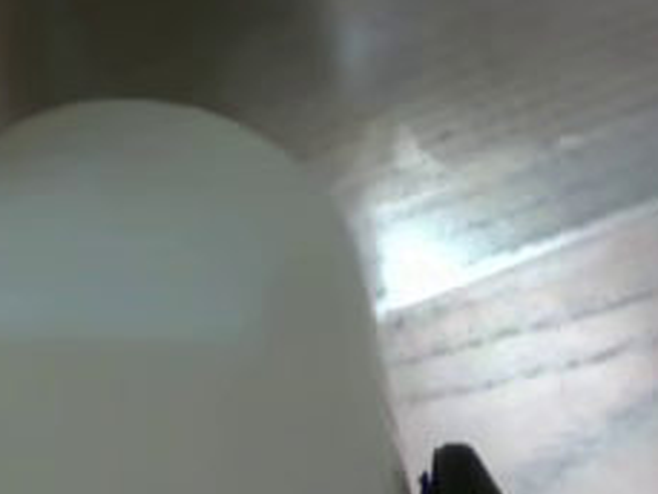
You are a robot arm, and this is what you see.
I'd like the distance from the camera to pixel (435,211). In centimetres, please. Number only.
17.2

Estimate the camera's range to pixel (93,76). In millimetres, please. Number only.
162

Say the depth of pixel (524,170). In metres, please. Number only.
0.168

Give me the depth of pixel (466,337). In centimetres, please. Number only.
18.2

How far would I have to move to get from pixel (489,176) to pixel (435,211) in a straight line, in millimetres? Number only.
12

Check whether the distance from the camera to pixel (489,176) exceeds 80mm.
yes

